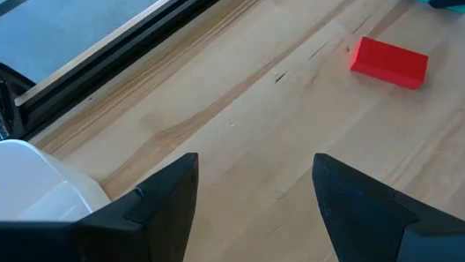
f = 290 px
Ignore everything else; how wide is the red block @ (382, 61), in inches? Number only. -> 1.2
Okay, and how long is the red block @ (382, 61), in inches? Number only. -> 2.5
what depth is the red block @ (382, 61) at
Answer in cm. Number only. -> 25.4
